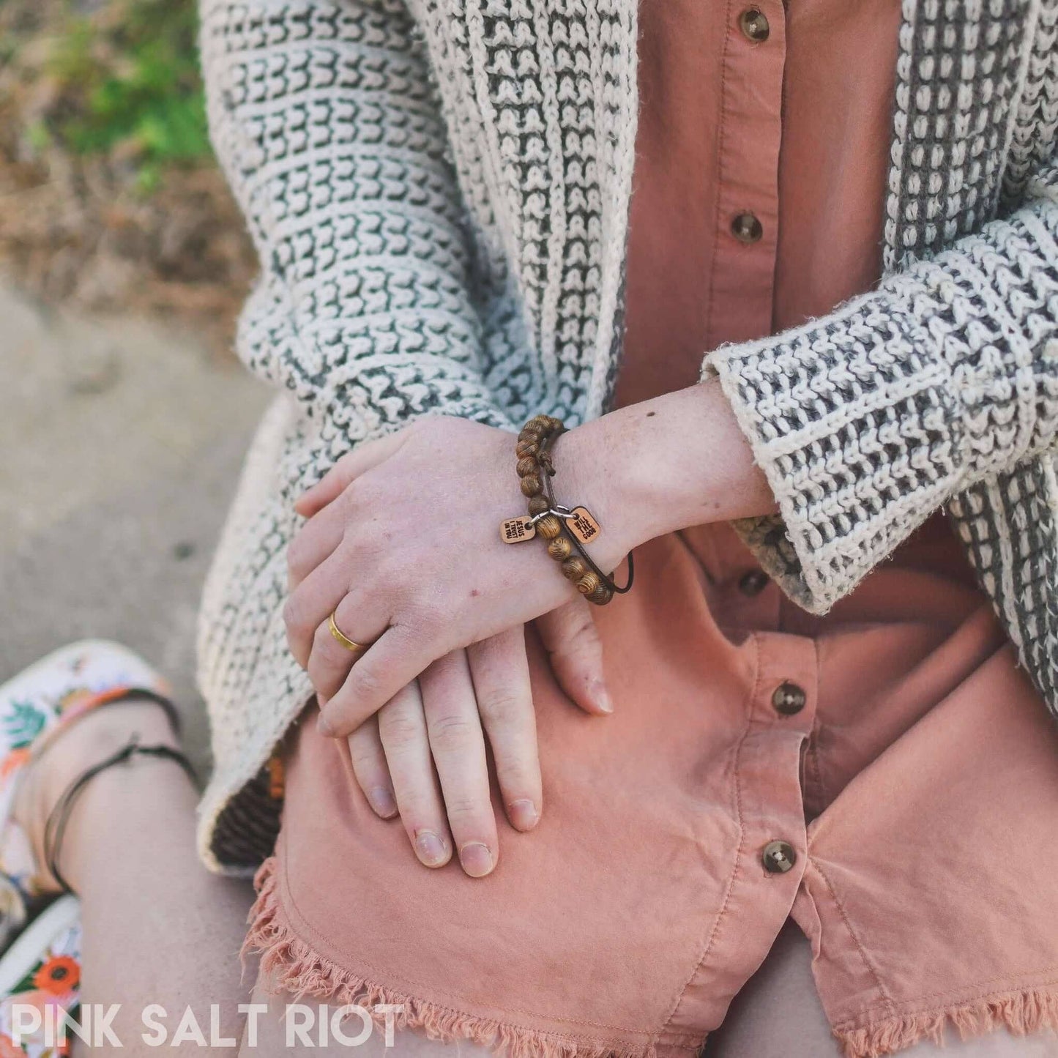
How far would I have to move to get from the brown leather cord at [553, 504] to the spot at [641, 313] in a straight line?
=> ~12.6 centimeters
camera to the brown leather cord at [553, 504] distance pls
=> ~58.3 centimeters
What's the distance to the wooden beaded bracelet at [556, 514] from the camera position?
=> ~57.9 centimeters
